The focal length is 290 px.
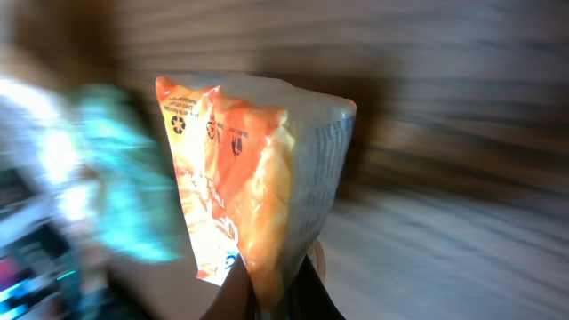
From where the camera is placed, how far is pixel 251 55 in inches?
4.09

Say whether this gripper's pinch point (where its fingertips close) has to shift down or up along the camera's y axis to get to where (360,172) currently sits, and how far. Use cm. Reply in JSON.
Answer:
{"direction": "up", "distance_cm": 3.0}

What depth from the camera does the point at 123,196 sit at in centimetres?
16.6

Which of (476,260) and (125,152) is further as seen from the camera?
(125,152)

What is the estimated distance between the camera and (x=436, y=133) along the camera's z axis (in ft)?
0.25

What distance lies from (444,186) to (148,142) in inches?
6.13

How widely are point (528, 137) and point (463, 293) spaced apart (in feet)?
0.18

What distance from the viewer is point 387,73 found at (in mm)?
78

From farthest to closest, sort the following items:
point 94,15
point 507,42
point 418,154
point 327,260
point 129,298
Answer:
1. point 129,298
2. point 94,15
3. point 327,260
4. point 418,154
5. point 507,42

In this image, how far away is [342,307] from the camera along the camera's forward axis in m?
0.08

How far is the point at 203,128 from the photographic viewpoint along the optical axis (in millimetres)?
83

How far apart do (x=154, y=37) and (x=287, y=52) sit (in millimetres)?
76

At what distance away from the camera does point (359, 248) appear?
0.11 metres

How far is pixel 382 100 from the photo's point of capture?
3.25 inches

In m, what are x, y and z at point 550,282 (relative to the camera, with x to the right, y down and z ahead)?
(0.071, 0.033, 0.076)

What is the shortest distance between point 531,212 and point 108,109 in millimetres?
182

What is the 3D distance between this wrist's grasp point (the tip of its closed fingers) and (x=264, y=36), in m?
0.08

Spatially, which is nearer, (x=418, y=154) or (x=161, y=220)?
(x=418, y=154)

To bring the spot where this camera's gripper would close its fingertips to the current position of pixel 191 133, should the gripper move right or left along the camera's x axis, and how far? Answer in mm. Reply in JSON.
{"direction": "left", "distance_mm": 27}

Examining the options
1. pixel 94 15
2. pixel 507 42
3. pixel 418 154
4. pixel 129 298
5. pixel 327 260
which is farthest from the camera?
pixel 129 298

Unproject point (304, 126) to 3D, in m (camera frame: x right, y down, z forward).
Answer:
(0.005, -0.007, 0.064)

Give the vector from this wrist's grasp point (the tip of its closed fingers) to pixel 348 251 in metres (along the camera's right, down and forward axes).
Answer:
(0.027, 0.002, 0.021)

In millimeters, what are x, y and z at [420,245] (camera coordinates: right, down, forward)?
(46, 29, 95)

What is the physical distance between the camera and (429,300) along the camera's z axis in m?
0.10

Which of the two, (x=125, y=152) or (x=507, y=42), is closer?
(x=507, y=42)

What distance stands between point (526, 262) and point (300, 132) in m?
0.07
